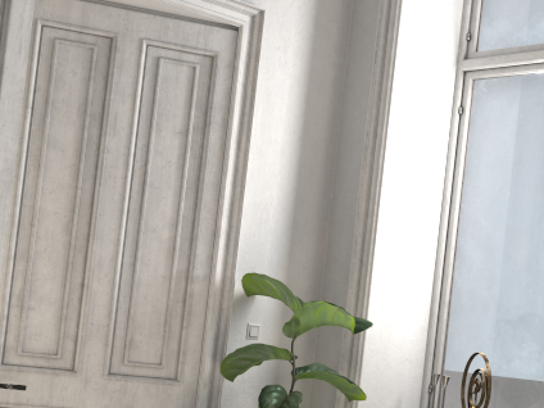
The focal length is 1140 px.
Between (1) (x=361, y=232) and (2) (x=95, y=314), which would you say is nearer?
(2) (x=95, y=314)

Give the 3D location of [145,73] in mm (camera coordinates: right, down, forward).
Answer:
(-599, -616, 5523)

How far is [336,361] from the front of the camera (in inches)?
229

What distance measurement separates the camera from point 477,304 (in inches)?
228

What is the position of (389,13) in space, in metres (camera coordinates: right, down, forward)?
(0.60, -0.97, 5.89)

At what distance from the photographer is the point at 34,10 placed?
538 centimetres

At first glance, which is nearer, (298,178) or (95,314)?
(95,314)

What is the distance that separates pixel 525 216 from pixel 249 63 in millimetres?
1565

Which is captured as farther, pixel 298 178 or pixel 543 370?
pixel 298 178

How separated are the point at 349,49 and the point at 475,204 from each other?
3.48ft

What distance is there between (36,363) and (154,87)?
1420 millimetres

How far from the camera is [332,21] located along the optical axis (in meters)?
6.03

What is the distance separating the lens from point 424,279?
19.5 feet

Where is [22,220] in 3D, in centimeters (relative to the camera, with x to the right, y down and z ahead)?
(-115, 8, 532)

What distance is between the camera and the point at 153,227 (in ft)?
18.0

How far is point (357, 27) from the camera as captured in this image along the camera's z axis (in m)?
6.07

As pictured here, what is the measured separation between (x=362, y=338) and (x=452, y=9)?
182 cm

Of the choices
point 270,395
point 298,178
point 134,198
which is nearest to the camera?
point 270,395

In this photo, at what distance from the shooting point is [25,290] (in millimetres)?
5298

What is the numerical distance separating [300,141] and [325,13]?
690mm

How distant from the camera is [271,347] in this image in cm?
539

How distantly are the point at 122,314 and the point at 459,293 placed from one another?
5.78 ft

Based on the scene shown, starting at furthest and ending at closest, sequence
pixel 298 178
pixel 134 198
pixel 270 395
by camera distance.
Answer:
pixel 298 178
pixel 134 198
pixel 270 395
